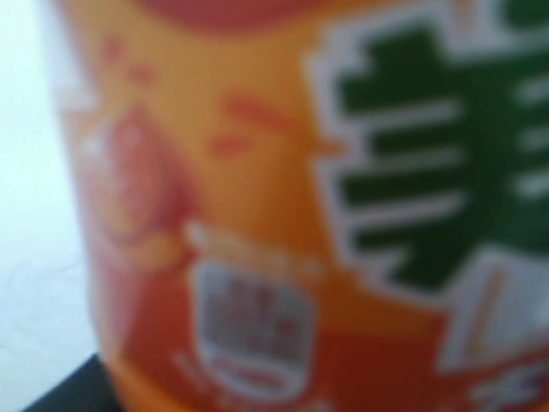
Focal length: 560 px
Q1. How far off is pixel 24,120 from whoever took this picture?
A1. 298 mm

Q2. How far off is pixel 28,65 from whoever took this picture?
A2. 347 mm

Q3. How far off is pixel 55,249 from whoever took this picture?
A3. 225 mm

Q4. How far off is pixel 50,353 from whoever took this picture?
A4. 187 mm

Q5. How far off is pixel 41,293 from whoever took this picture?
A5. 207 mm

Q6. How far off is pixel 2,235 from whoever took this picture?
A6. 231 mm

